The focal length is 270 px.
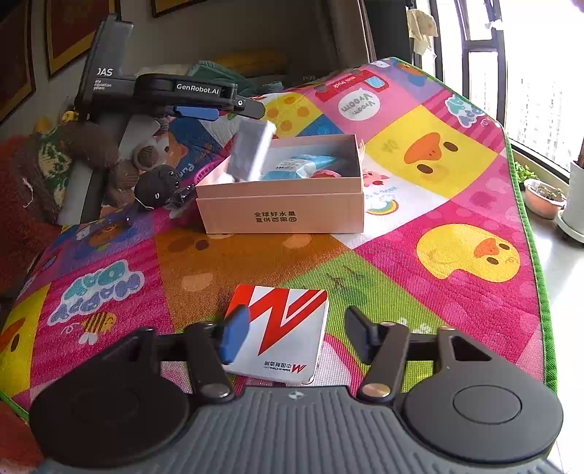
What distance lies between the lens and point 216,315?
232 mm

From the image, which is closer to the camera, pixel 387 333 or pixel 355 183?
pixel 387 333

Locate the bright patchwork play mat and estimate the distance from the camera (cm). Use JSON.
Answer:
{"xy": [420, 204], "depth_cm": 35.2}

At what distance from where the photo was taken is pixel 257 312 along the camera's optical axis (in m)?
0.215

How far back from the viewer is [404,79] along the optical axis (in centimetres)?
49.8

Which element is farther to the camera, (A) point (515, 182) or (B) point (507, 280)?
(A) point (515, 182)

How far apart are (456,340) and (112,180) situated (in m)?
0.256

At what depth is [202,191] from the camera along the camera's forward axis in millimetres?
311

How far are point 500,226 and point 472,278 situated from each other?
12.2 centimetres

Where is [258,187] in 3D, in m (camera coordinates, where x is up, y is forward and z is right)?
(0.065, 0.296, -0.042)

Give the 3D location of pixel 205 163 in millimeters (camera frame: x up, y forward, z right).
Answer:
(178, 548, -196)

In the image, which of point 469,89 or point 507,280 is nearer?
point 507,280

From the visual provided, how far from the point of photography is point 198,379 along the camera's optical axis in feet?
0.194

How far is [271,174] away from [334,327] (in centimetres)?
26.6

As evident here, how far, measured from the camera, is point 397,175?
0.434 m

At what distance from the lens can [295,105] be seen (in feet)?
1.609

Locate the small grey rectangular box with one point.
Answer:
[252,150]

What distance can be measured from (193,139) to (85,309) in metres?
0.449

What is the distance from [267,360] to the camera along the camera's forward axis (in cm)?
18.3
